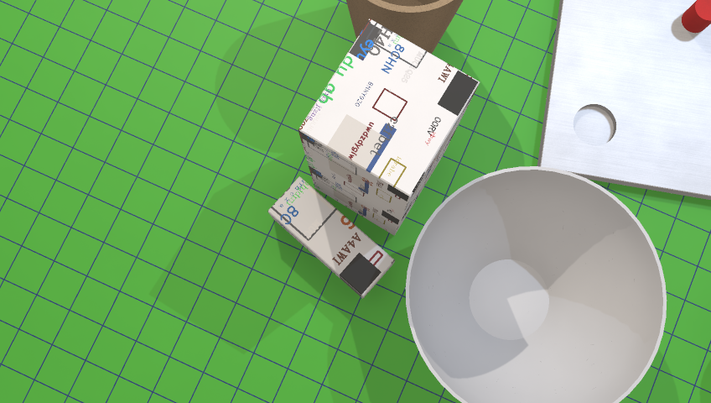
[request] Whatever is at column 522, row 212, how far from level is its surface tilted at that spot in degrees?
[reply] 56
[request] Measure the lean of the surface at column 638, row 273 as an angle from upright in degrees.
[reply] 22
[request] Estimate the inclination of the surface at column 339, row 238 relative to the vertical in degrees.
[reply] 90
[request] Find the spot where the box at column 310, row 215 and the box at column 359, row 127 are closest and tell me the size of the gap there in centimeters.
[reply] 0.5
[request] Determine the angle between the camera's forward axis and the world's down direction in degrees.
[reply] 10
